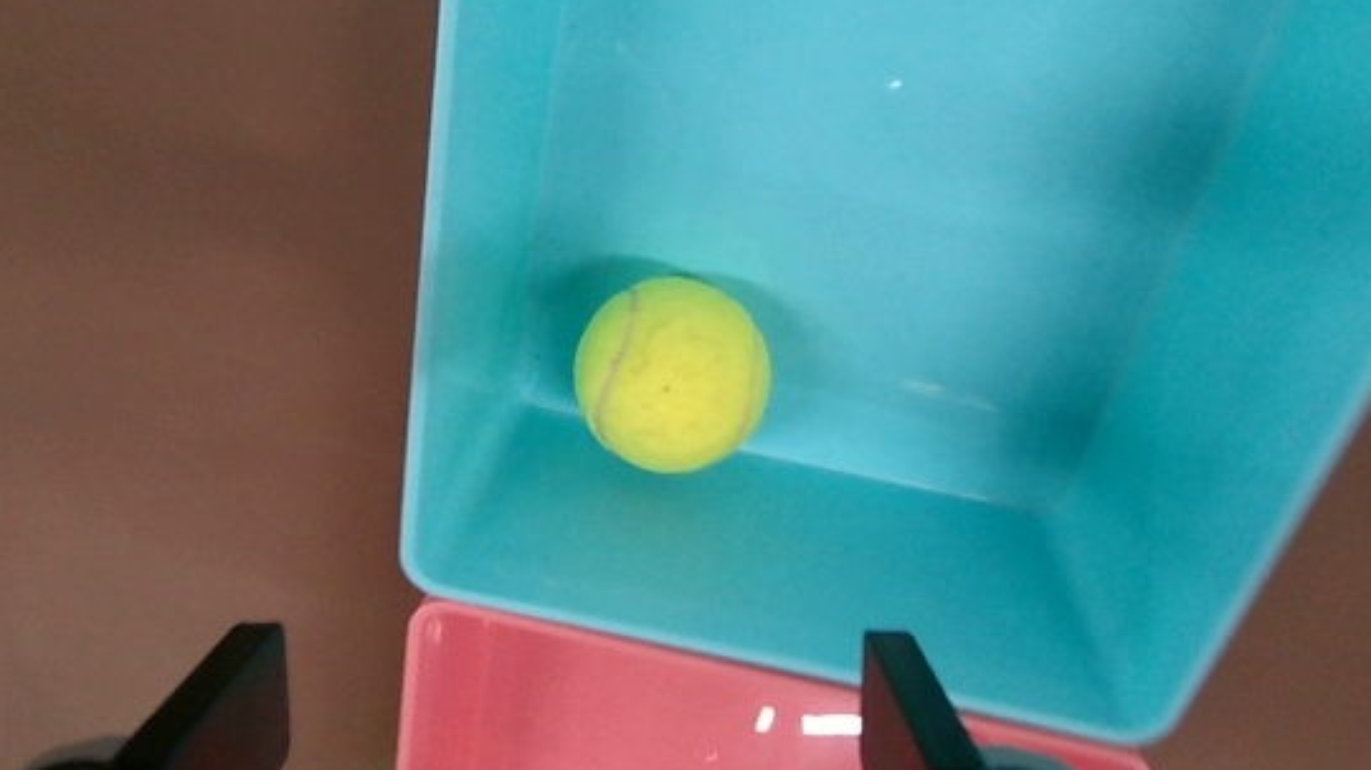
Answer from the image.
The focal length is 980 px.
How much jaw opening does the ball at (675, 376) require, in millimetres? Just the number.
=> 64
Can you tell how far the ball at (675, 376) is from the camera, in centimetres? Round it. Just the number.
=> 31
